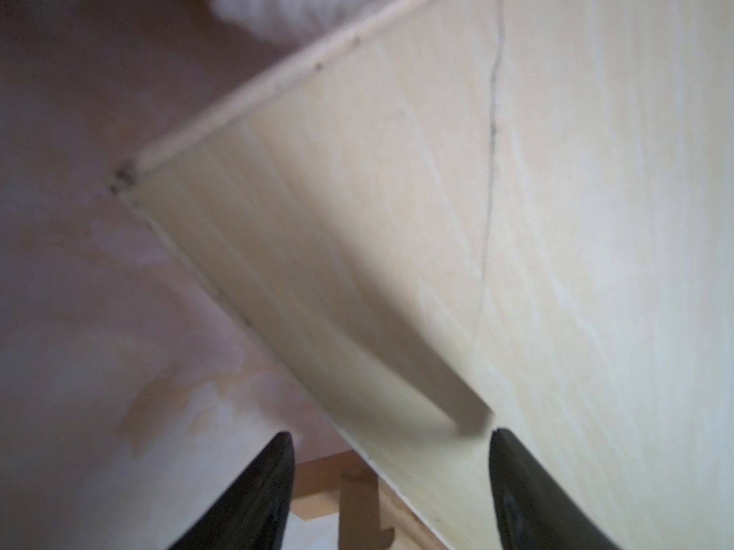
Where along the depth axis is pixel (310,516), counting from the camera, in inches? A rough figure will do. 5 inches
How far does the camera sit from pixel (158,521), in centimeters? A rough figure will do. 10 centimeters
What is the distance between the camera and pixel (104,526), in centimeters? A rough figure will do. 9 centimeters
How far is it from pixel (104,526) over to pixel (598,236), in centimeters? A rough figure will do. 14 centimeters
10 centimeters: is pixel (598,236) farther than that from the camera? No
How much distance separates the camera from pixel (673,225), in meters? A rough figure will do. 0.07 meters
